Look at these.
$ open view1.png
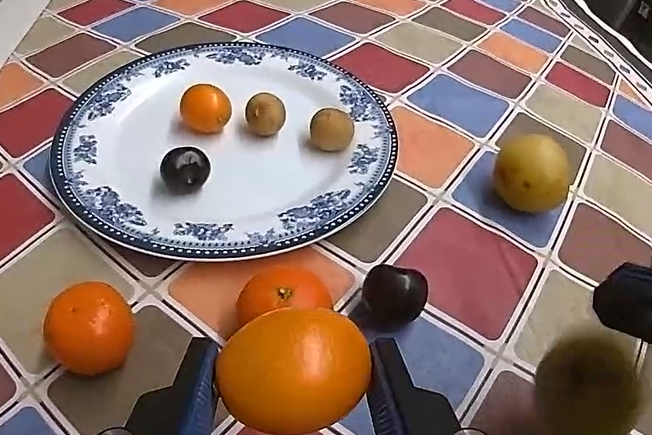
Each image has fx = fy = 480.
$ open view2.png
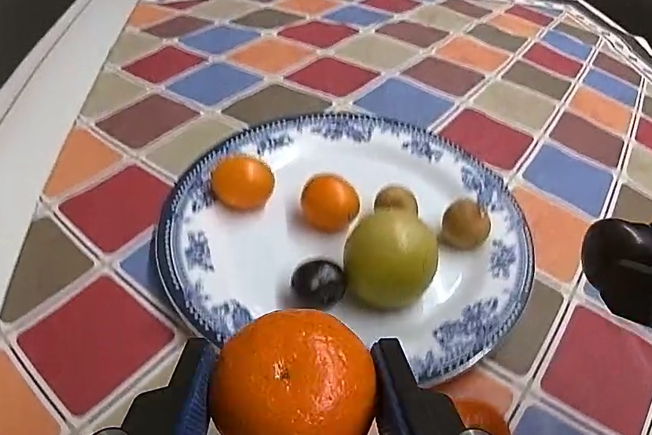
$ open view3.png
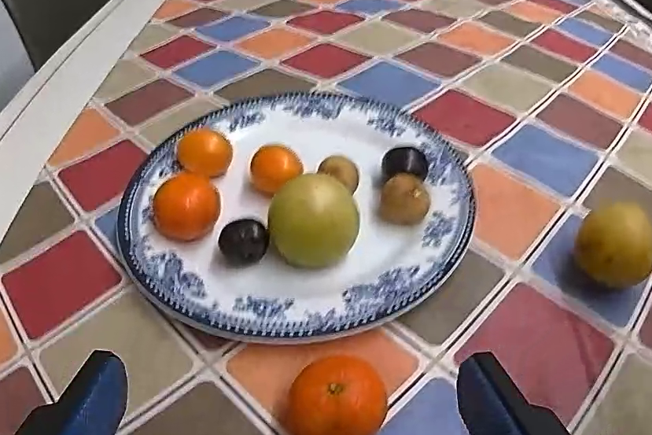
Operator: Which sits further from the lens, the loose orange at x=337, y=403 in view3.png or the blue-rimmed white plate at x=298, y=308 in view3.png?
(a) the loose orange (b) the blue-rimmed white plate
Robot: (b)
